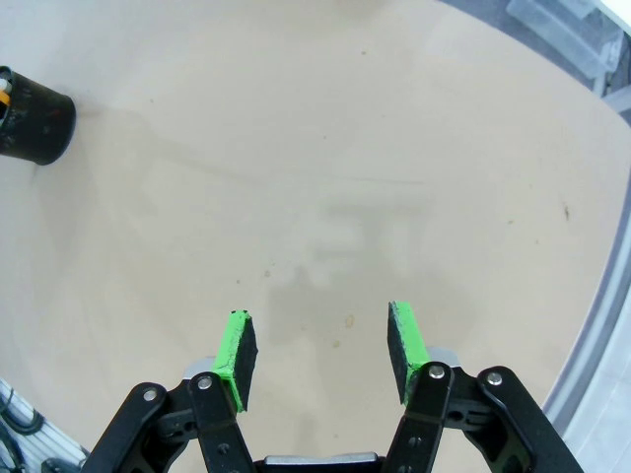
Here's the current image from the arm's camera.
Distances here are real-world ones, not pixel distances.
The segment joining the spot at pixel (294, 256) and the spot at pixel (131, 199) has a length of 14 cm.
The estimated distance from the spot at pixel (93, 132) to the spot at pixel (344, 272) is 26 cm.
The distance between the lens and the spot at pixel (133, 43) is 27 cm.
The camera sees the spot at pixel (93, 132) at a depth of 28 cm.
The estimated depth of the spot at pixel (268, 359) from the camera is 28 cm.
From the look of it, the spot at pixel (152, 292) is 28 cm from the camera.
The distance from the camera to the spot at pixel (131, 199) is 27 cm.
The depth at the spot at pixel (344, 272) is 28 cm.
